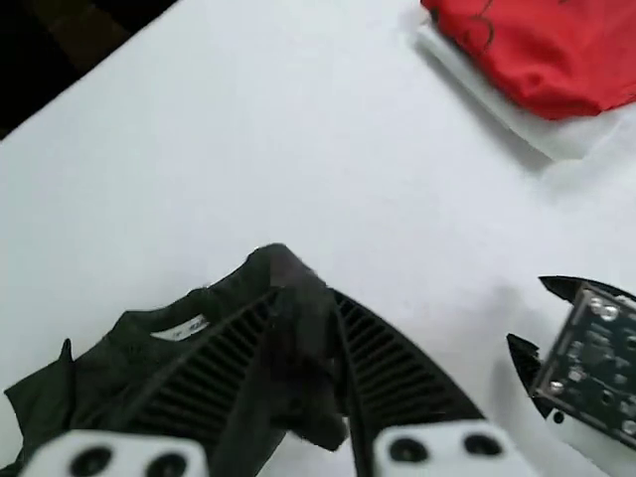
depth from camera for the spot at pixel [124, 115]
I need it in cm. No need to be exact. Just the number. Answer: 36
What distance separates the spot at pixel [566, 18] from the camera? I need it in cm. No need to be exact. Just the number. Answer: 28
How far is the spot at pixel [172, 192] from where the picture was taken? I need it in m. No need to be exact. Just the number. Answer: 0.34
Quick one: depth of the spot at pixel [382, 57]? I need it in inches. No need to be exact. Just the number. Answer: 13
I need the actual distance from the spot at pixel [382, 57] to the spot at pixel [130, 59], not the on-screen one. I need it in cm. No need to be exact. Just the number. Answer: 21
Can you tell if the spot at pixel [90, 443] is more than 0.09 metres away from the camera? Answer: Nope.
